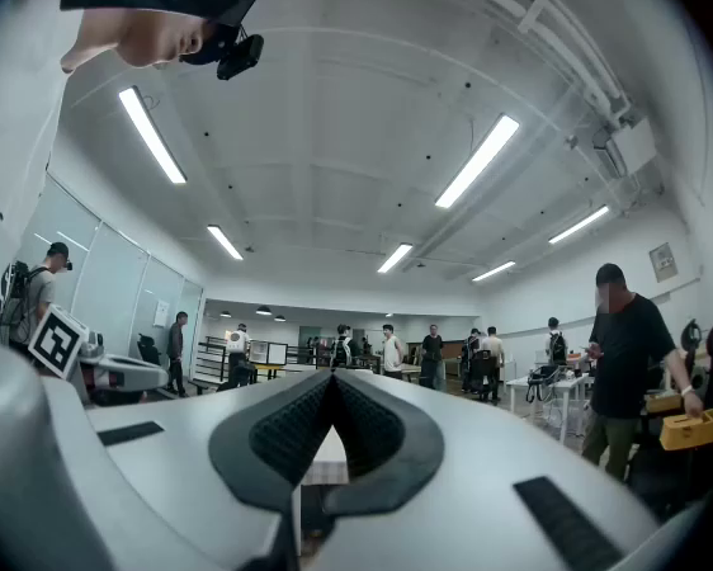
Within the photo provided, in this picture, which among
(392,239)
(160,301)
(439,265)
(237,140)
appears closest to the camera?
(237,140)

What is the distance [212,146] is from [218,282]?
3434 millimetres

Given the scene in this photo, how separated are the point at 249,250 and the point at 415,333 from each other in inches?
211.13

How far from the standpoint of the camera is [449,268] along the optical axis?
17.814 ft

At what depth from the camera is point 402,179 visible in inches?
109.23

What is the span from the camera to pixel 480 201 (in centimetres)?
275.8

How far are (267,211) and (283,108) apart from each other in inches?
84.42

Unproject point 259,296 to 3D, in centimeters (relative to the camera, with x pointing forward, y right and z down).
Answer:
(444.8, -242.4, 28.6)

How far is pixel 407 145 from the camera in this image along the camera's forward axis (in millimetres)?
2207

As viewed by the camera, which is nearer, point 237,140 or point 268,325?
point 237,140

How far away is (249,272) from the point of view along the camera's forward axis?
4.573 m

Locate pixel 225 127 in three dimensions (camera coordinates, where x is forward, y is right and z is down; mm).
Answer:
(1722, -1685, -2088)

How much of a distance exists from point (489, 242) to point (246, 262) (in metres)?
6.107

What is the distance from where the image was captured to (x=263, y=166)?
8.125 ft

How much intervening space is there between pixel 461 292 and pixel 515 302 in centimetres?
165.3

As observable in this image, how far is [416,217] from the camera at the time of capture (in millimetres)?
3605

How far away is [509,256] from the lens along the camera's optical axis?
4243 mm

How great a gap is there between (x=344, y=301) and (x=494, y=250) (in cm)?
394.7

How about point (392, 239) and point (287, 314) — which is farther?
point (287, 314)

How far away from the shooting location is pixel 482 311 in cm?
577.3

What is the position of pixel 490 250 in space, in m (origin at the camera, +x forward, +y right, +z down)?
(4.291, 3.345, -0.834)

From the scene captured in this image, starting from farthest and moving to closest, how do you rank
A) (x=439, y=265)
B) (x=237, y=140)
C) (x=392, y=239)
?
(x=439, y=265) → (x=392, y=239) → (x=237, y=140)

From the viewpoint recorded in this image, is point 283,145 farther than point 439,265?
No
